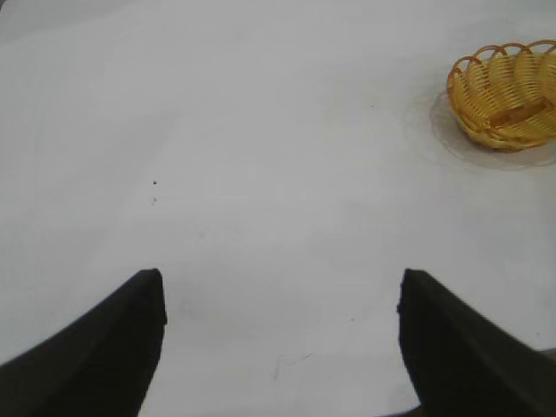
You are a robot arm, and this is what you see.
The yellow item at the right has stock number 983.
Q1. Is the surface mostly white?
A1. Yes, mostly white.

Q2. Give the depth of the basket seen at (511, 94) relative to the camera. Answer in inches.
A2. 17.5 inches.

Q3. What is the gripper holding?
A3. The gripper isn't holding anything.

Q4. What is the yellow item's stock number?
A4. Stock number 983.

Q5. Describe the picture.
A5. A yellow woven basket sits near the right edge of a mostly bare white surface, with two dark gripper fingers at the bottom.

